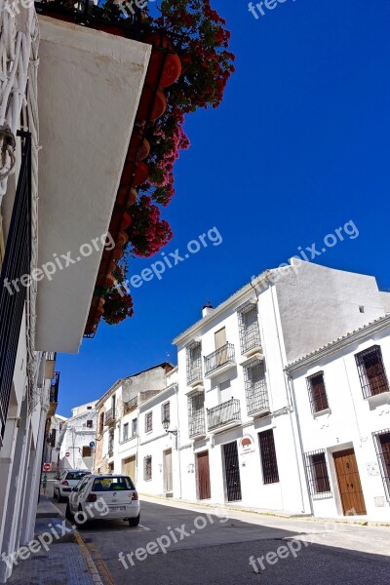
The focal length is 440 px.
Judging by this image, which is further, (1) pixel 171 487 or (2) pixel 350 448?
(1) pixel 171 487

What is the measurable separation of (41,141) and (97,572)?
6.19 m

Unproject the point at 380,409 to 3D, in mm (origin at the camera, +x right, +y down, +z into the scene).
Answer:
(5591, 3537, 13273)

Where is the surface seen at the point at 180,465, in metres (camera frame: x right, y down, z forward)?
(-0.77, 9.47, 24.12)

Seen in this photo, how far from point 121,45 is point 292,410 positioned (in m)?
16.1

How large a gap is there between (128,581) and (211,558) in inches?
70.3

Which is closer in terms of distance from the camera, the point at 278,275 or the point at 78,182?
the point at 78,182

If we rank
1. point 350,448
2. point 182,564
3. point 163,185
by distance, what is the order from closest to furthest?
point 163,185 → point 182,564 → point 350,448

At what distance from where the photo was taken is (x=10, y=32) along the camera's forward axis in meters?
1.59

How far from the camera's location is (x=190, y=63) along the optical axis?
3412 millimetres

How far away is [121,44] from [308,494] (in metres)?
16.0

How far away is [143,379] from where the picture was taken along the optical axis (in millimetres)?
35938

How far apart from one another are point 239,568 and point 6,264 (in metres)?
6.45

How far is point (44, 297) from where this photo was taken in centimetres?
436

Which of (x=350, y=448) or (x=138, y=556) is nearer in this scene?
(x=138, y=556)

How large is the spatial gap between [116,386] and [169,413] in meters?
11.1

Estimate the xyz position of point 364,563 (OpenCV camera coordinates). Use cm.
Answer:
(247, 394, 643)

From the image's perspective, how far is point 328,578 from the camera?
18.5ft

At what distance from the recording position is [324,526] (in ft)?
38.4

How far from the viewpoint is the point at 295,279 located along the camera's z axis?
20.0m

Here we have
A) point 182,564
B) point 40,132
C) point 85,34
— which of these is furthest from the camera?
point 182,564

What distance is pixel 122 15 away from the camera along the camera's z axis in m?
2.95

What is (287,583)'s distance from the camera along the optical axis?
554 centimetres
